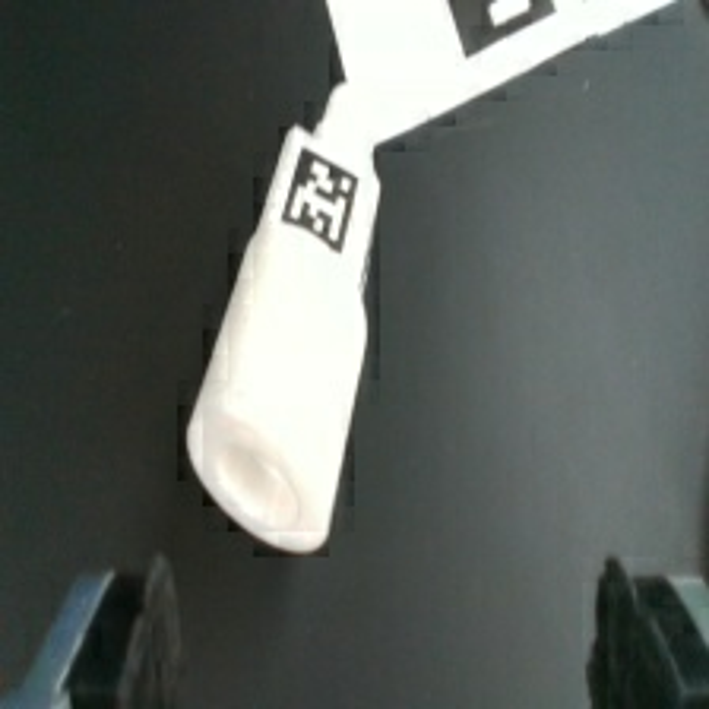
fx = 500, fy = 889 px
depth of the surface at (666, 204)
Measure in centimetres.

21.1 cm

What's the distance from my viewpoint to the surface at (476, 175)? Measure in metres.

0.205 m

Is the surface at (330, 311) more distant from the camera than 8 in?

no

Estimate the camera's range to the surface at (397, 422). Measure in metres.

0.180 m

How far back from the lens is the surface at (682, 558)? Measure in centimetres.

17.8 cm

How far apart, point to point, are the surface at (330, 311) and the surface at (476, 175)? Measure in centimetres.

9.2 cm

